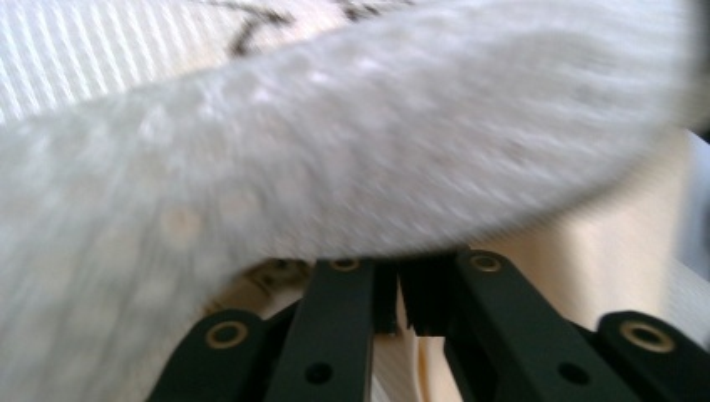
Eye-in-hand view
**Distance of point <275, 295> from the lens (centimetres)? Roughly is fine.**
11cm.

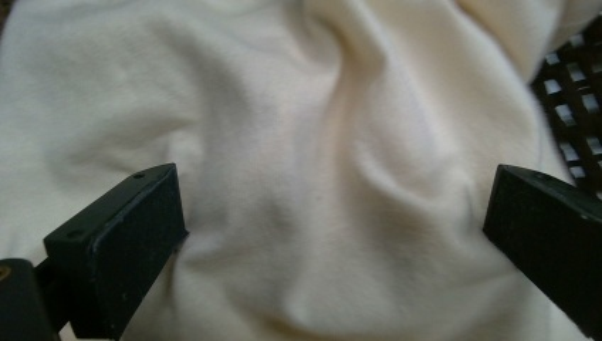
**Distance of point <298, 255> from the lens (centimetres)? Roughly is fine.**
9cm.

